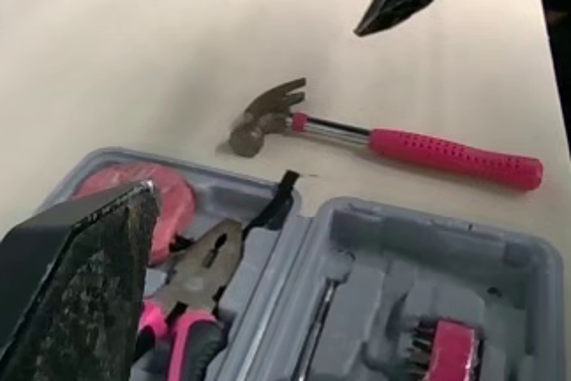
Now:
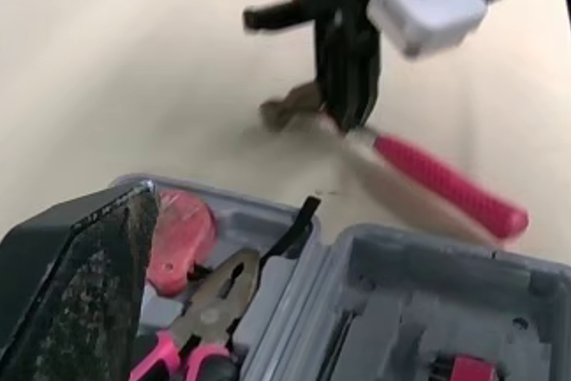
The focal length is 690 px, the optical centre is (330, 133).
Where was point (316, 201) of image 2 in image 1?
[295, 175]
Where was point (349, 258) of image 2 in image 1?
[330, 230]
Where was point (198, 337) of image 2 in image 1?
[184, 304]
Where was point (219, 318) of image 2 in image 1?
[204, 286]
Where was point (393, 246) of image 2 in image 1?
[373, 218]
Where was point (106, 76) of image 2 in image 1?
[85, 52]
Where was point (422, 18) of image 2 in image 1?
moved
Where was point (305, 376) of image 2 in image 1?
[293, 339]
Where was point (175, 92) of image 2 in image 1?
[156, 70]
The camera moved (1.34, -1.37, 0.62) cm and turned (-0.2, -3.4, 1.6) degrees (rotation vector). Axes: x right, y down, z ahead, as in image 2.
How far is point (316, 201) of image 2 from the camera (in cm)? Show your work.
In image 1: (295, 175)
Lens distortion: small
Corrected for the turn = (295, 175) rotated by (0.2, 3.4, -1.6) degrees = (337, 173)
Shift in y = 173 - 201 = -28 px
Pixels from centre = 173 - 133 = 40 px
Depth = (focal length · move down - pixels from centre · move ahead) / shift = (690 · (-1.37) - 40 · 0.62) / (-28) = (-945.3 - 24.8) / (-28) = -970.1 / (-28) = 34.6 cm
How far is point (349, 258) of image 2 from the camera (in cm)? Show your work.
In image 1: (330, 230)
Lens distortion: small
Corrected for the turn = (330, 230) rotated by (0.2, 3.4, -1.6) degrees = (374, 227)
Shift in y = 227 - 258 = -31 px
Pixels from centre = 227 - 133 = 94 px
Depth = (focal length · move down - pixels from centre · move ahead) / shift = (690 · (-1.37) - 94 · 0.62) / (-31) = (-945.3 - 58.28) / (-31) = -1003.58 / (-31) = 32.4 cm
